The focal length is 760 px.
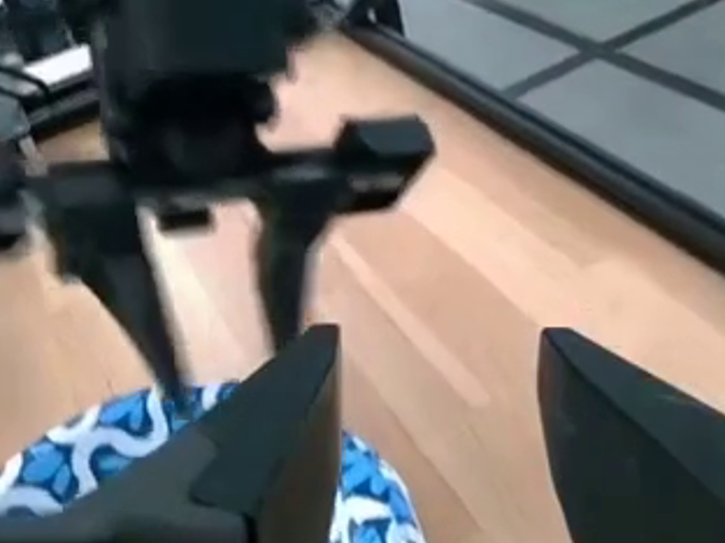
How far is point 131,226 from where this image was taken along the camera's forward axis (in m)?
0.26

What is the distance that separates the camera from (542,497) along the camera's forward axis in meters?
0.34

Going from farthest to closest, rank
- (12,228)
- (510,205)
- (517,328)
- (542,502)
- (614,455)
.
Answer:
1. (510,205)
2. (517,328)
3. (542,502)
4. (12,228)
5. (614,455)

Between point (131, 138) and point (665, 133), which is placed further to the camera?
point (665, 133)

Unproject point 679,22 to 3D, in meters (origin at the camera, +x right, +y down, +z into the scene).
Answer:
(1.148, -0.903, 2.641)

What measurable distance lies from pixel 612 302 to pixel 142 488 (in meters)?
0.39

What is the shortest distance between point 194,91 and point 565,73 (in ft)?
7.95

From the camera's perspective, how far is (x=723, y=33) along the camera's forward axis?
251.9cm

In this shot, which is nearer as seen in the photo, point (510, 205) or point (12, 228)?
point (12, 228)

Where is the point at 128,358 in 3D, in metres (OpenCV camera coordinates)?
(-0.141, 0.052, 0.458)

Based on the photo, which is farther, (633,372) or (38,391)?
(38,391)

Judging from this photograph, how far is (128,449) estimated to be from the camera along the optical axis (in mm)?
302

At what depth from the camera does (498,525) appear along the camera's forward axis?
1.088 ft

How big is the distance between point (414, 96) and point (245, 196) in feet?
1.19

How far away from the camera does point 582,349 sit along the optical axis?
98mm

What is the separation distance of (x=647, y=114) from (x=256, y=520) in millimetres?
2363

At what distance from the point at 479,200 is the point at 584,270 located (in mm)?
98

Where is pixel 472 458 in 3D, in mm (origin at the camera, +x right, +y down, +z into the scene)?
(53, 90, 363)

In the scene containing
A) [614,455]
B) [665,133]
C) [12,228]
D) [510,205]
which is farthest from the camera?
[665,133]

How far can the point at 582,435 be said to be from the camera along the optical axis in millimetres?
89

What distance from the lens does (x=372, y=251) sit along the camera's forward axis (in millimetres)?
498

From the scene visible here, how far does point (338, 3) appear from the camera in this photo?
74.8cm

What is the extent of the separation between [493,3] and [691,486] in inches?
125.83
